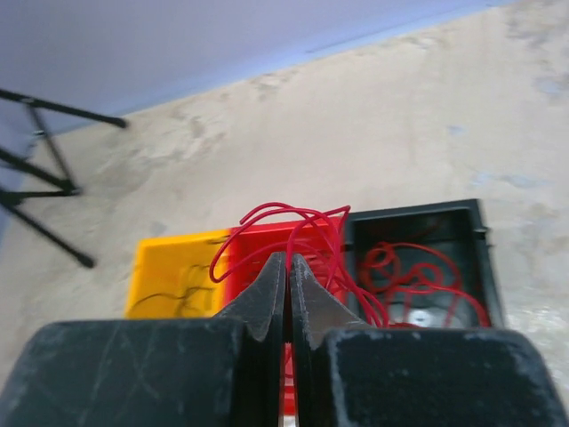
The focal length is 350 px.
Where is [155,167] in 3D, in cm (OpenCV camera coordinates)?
(-22.0, -8.2, 56.1)

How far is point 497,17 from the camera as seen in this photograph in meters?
0.451

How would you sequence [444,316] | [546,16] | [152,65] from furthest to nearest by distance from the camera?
1. [152,65]
2. [546,16]
3. [444,316]

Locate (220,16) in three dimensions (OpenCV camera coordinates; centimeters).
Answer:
(-10.5, -29.7, 50.9)

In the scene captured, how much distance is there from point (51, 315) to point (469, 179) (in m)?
0.602

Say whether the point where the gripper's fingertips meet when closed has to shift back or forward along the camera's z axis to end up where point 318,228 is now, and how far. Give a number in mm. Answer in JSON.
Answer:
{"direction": "forward", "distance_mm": 192}

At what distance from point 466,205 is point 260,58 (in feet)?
1.367

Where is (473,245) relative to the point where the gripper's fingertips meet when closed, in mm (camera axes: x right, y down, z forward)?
(155, 5, 144)

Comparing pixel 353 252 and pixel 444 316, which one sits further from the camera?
pixel 444 316

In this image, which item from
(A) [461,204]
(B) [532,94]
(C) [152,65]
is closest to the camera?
(A) [461,204]

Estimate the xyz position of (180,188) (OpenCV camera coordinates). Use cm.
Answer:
(-16.6, -4.6, 52.6)

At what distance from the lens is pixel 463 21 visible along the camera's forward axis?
0.466 m

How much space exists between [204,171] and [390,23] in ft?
1.143

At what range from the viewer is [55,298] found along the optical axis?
1.731 feet

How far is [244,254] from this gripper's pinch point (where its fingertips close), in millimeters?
228

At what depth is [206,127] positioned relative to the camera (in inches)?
21.89

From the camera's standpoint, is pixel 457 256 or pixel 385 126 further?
pixel 385 126

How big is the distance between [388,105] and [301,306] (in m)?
0.424

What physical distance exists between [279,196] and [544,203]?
293 millimetres

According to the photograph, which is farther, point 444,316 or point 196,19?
point 196,19

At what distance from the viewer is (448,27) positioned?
472 mm

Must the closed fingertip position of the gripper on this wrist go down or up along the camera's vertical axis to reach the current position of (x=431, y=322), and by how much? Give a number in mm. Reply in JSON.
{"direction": "down", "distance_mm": 83}

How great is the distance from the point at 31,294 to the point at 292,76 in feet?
1.757

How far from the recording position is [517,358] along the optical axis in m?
0.031

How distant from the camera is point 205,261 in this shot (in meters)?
0.436

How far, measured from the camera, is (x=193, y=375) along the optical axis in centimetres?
3.1

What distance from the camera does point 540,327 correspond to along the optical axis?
12.23 inches
